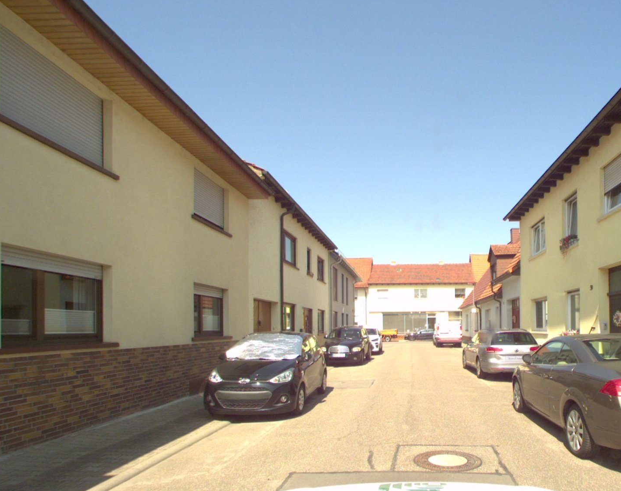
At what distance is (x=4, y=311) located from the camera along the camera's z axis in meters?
6.06

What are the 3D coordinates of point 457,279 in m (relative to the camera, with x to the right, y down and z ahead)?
(17.09, 3.61, 46.87)

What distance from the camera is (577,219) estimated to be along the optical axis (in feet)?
35.8

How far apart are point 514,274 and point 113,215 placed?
49.3 ft

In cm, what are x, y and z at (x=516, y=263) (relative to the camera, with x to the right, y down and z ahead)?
(976, 67, 1865)

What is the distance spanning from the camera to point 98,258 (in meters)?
7.72

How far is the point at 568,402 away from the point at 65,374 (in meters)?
6.96

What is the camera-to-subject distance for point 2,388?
5.85 metres

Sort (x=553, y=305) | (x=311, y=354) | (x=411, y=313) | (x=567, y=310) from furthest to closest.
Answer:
(x=411, y=313) → (x=553, y=305) → (x=567, y=310) → (x=311, y=354)

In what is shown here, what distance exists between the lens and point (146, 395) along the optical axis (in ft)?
27.6

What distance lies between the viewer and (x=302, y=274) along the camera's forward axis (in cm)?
2005

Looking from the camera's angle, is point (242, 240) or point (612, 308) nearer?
point (612, 308)

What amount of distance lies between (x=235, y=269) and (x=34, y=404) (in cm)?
701

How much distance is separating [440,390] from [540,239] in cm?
849

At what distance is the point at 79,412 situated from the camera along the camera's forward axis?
687 cm

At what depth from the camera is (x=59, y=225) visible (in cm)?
707

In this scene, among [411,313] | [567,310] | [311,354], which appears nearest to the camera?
[311,354]

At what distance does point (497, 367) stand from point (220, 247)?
8.04 meters

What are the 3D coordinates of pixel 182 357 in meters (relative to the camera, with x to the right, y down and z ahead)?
(-2.64, 2.41, 9.69)

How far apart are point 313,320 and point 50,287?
13.1 metres

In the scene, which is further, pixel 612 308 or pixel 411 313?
pixel 411 313

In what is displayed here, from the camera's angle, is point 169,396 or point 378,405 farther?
point 169,396

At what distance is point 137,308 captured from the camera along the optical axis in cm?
850
